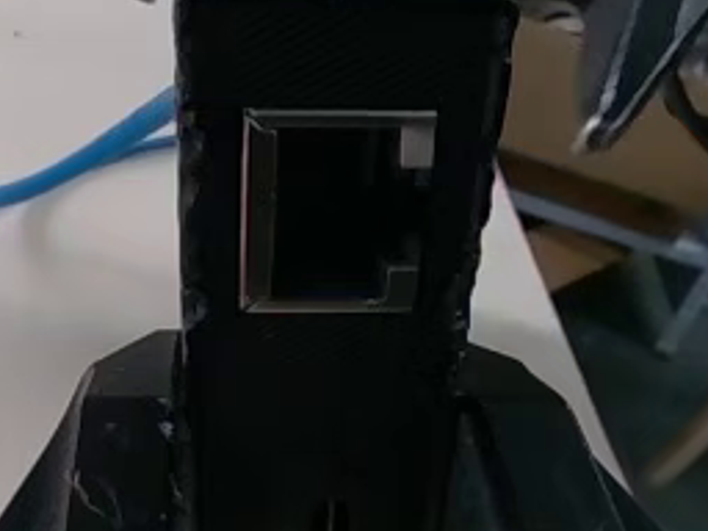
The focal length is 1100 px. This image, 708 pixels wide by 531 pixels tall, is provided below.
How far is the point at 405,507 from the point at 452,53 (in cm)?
3.4

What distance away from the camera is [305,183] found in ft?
0.252

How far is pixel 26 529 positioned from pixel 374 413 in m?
0.027

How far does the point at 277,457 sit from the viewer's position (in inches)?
3.20

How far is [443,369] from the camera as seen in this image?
81mm

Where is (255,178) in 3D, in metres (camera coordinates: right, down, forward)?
(-0.007, -0.006, 0.075)

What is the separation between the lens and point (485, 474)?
77 millimetres

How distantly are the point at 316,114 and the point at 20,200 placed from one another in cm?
29.7

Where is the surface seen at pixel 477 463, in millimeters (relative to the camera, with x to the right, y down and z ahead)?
(8, 14, 79)

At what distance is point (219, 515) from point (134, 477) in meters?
0.012

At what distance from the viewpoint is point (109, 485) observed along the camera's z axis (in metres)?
0.071

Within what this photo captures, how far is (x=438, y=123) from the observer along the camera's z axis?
0.076 metres

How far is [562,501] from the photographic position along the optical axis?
74mm

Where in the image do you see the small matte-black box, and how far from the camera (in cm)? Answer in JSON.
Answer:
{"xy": [336, 192], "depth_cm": 7.7}

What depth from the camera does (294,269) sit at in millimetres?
79
